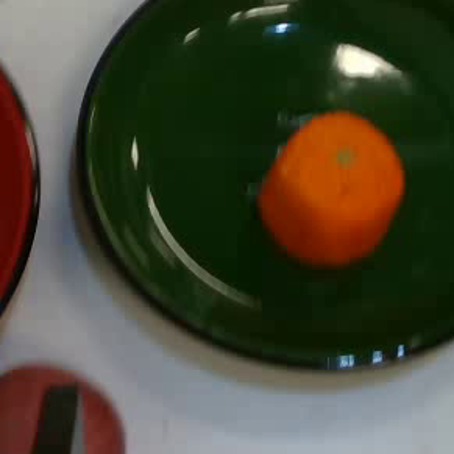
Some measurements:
### Would a sleeve tailored to the orange at pixel column 333, row 191 be too loose on the dark green plate at pixel column 273, row 35?
No

### If the dark green plate at pixel column 273, row 35 were laid flat and centered on top of the orange at pixel column 333, row 191, would it overhang the edges?
Yes

